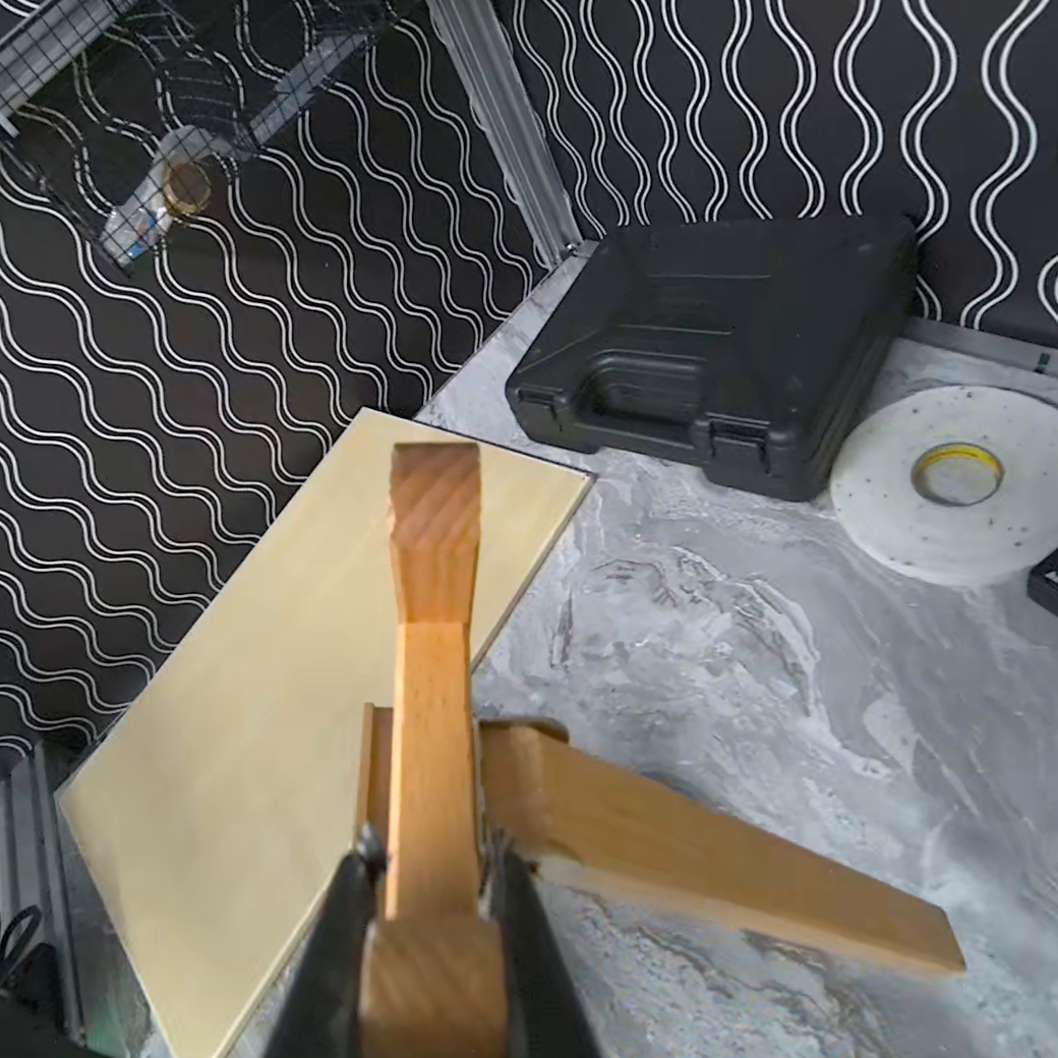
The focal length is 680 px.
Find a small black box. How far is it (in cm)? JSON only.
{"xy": [717, 334], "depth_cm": 45.2}
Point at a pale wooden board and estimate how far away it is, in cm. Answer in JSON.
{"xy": [209, 800], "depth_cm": 52.6}
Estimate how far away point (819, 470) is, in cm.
40.3
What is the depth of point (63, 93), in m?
0.48
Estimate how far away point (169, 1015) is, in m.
0.44
